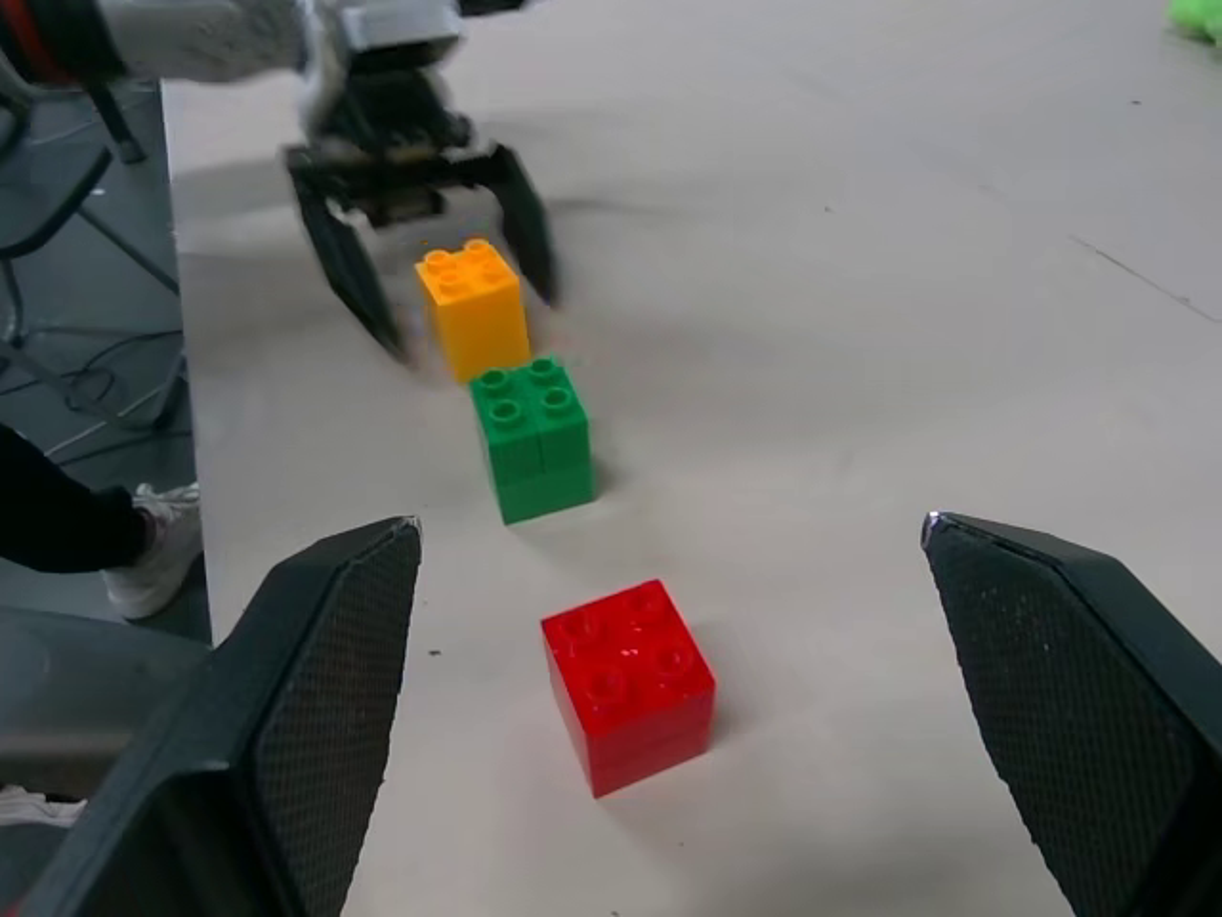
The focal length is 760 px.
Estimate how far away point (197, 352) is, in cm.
30.6
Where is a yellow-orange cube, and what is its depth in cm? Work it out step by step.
Location: (472, 287)
Opposite edges: (431, 322), (521, 295)
Apparent size = sqrt((521 - 431)**2 + (322 - 295)**2) = 94 px
Physical size ~ 3.3 cm
Distance = focal length * physical size / apparent size = 760 * 3.3 / 94 = 26.7 cm
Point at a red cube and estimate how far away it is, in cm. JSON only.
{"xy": [634, 686], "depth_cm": 16.1}
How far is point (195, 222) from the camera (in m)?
0.378
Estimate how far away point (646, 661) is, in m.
0.165
